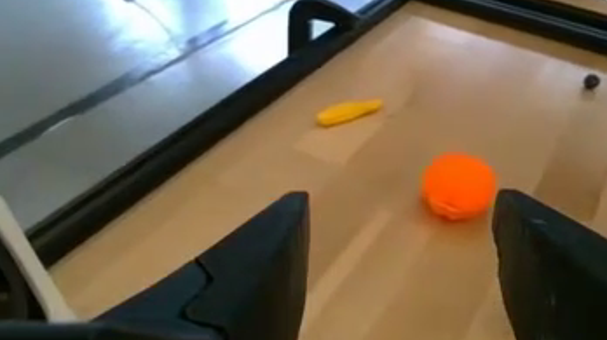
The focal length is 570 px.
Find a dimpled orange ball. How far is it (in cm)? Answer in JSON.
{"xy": [459, 178], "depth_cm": 40.4}
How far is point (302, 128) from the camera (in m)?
0.49
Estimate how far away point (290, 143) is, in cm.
46.9
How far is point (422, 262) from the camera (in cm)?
37.6
